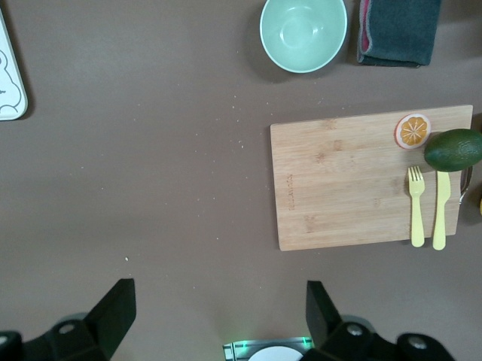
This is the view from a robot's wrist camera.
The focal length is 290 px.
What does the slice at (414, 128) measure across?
5.7cm

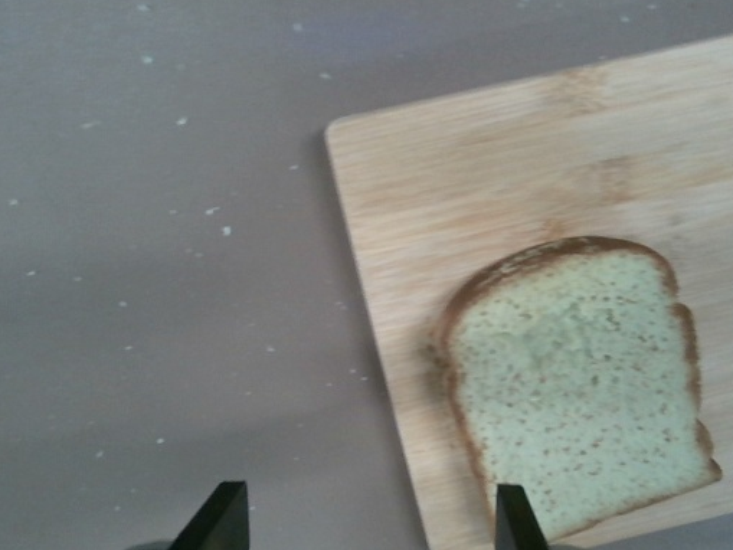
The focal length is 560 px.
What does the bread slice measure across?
10.6cm

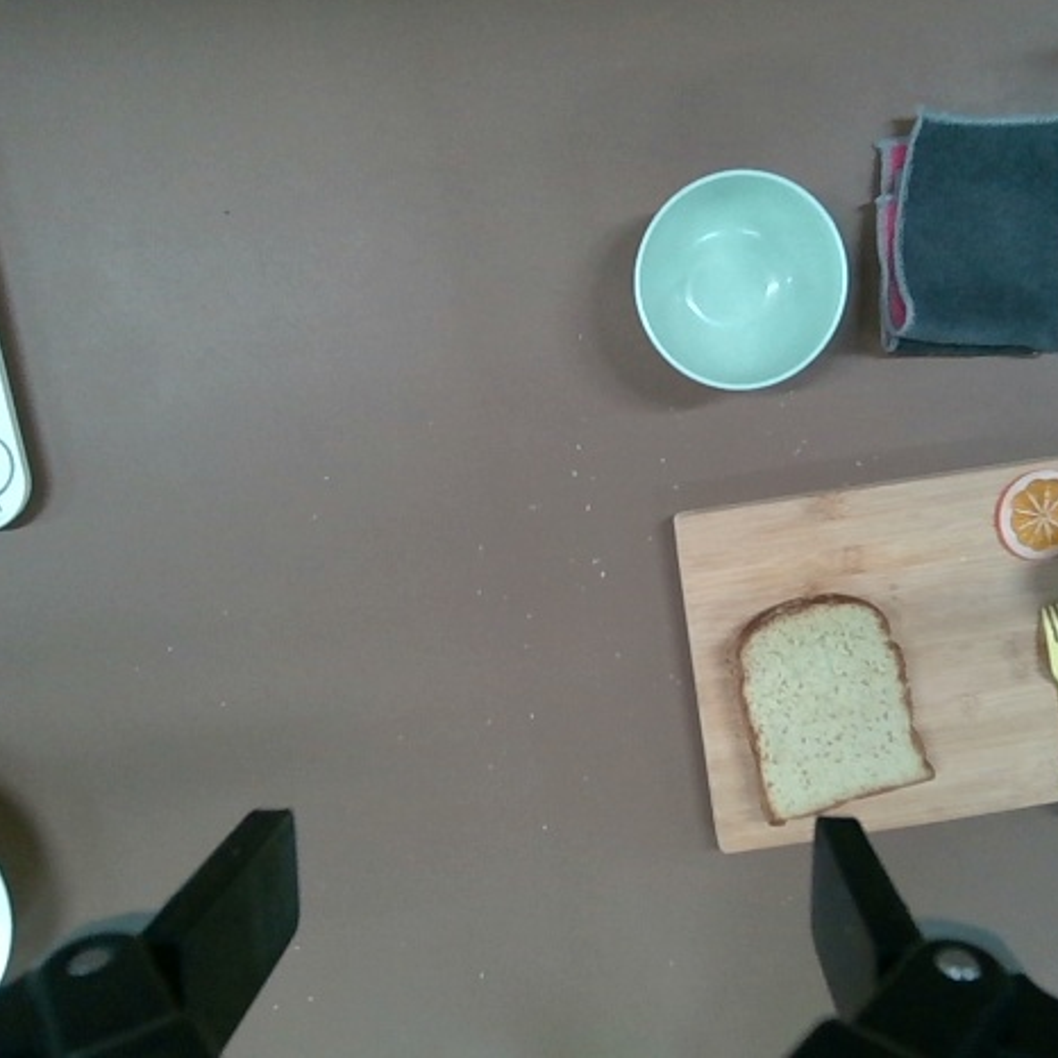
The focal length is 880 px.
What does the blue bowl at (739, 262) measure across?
11.8cm

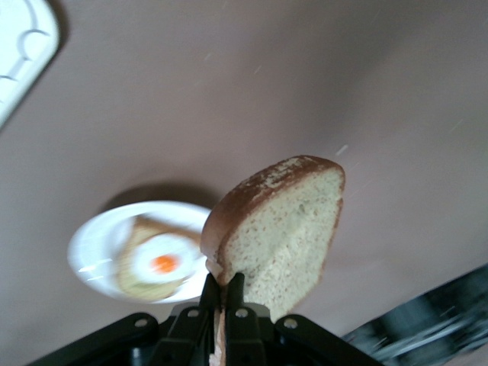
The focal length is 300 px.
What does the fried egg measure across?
8.6cm

